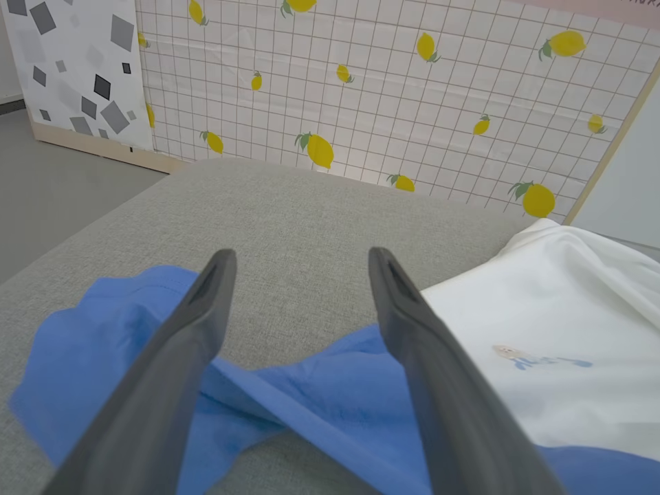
Locate a lemon-print panel with one point. Not visible? Then just say "unknown".
=> [399, 89]
Estimate the camera's range to the surface at [269, 37].
=> 815 mm
